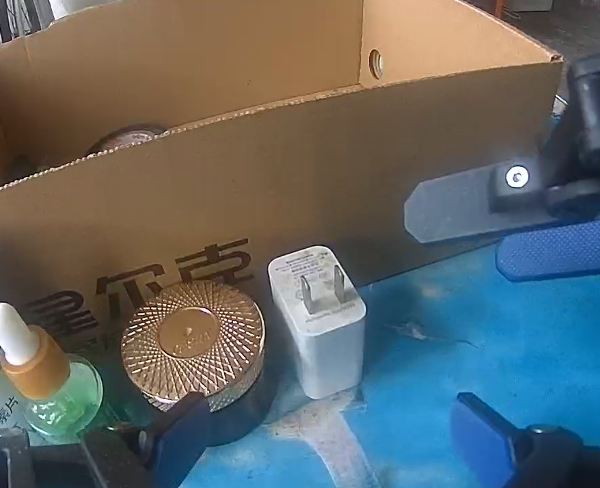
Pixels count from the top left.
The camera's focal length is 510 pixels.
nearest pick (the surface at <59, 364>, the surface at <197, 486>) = surface at <59, 364>
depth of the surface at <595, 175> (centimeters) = 9.8
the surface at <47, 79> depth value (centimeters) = 33.0
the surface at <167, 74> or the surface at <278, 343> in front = surface at <278, 343>
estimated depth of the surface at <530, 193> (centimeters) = 11.8
